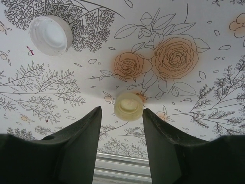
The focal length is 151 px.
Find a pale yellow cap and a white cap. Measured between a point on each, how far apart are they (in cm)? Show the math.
Pale yellow cap: at (128, 106), depth ≈ 15.7 cm
White cap: at (50, 35), depth ≈ 12.8 cm
Offset across the image ≈ 9.3 cm
Depth offset = 15.7 - 12.8 = 2.9 cm
Straight-line distance = √(offset across the image² + depth offset²) = √(9.3² + 2.9²) = 9.7 cm
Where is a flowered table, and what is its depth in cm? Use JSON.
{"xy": [192, 23], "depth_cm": 11.5}
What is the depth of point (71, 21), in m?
0.123
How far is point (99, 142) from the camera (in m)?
0.204
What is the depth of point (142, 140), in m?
0.194
